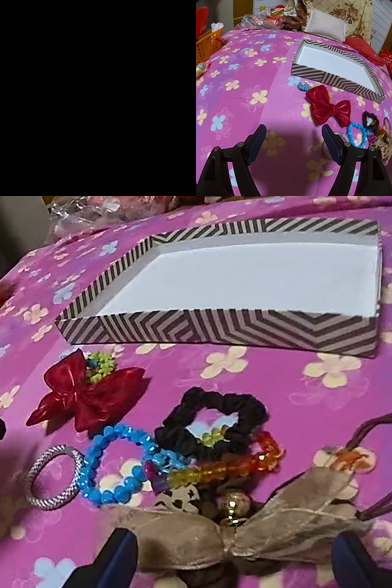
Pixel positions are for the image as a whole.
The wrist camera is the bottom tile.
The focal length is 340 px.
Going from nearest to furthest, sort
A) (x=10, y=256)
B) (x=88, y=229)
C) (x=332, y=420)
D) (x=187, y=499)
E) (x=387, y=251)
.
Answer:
(x=187, y=499), (x=332, y=420), (x=387, y=251), (x=88, y=229), (x=10, y=256)

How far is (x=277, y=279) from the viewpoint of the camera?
33.8 centimetres

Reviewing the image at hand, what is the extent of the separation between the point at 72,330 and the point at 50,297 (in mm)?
210

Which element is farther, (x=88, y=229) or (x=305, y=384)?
(x=88, y=229)

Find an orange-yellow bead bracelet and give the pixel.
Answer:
[246,461]

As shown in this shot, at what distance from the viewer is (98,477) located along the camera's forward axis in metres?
0.224

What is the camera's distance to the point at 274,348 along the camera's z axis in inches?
10.22

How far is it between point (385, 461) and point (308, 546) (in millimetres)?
80

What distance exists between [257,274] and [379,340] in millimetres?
171

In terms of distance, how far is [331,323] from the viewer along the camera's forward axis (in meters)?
0.216

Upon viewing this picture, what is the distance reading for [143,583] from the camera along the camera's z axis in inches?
6.25

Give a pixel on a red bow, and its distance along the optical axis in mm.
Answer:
(93, 394), 268 mm

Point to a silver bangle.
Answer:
[40,473]

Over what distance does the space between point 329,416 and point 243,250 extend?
30.1 cm

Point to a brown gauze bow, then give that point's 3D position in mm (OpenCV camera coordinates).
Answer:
(179, 537), at (-7, 57, 124)

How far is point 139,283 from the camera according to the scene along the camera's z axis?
1.438 ft

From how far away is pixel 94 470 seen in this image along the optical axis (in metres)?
0.228

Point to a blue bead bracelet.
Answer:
(93, 455)

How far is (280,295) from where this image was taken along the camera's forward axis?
1.029 ft

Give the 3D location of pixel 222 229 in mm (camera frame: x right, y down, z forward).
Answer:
(32, -228, 431)

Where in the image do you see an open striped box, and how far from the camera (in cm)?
(219, 326), 26.4 cm

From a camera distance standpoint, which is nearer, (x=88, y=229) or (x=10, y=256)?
(x=88, y=229)

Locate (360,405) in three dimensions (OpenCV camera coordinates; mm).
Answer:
(104, 6, 196)
